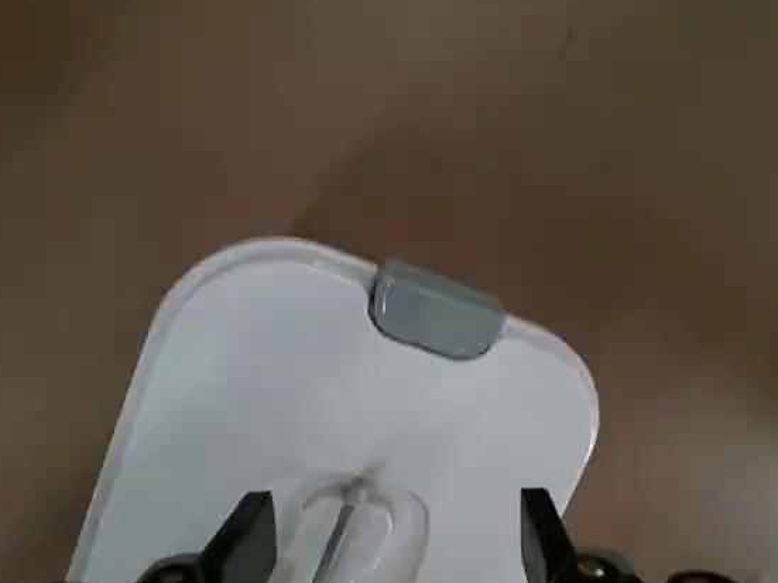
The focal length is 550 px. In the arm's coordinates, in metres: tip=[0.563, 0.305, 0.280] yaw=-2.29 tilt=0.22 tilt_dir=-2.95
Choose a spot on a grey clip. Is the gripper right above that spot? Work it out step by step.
Grey clip: at (438, 311)
Going straight down, the gripper lands at: (361, 302)
Gap right in the picture: about 0.030 m
Gap up in the picture: about 0.028 m
Picture right, in the arm's axes = (cos(yaw), sin(yaw)) = (cos(-2.29), sin(-2.29)) = (-0.659, -0.752)
Picture up, in the arm's axes = (-sin(yaw), cos(yaw)) = (0.752, -0.659)
Move = gap right * picture right + gap up * picture up = 0.030 * (-0.659, -0.752) + 0.028 * (0.752, -0.659) = (0.001, -0.041) m
New position = tip + move = (0.563, 0.305) + (0.001, -0.041) = (0.564, 0.264) m
Distance to move = sqrt(0.001^2 + (-0.041)^2) = 0.041 m
Lined up (within 0.02 m)? 0.041 >= 0.02, so no
